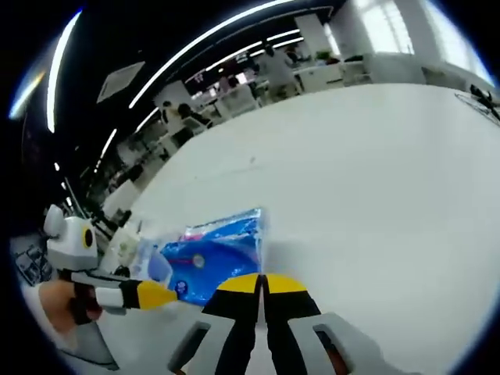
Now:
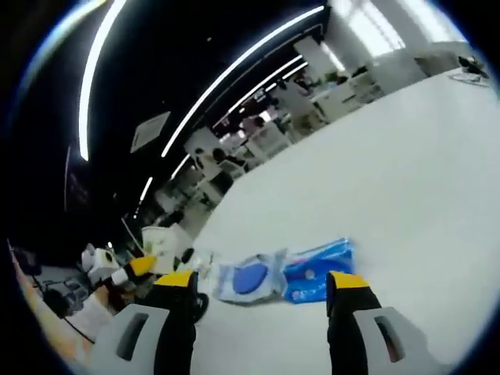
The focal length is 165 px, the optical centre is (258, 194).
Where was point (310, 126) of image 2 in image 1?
[285, 97]
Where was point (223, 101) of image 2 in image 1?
[202, 59]
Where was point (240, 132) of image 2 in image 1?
[211, 90]
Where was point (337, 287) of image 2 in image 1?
on the gripper
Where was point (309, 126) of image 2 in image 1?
[284, 96]
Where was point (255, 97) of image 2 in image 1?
[236, 58]
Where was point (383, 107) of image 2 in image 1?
[369, 92]
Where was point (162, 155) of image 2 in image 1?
[130, 107]
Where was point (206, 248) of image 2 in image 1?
[141, 213]
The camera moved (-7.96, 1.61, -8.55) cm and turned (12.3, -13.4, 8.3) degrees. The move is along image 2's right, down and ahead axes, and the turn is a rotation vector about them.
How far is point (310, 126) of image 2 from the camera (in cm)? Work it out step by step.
In image 1: (285, 97)
Lens distortion: too large to triangulate
Depth ≈ 257.4 cm
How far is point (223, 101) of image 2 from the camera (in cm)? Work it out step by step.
In image 1: (202, 59)
Lens distortion: too large to triangulate
Depth ≈ 439.1 cm
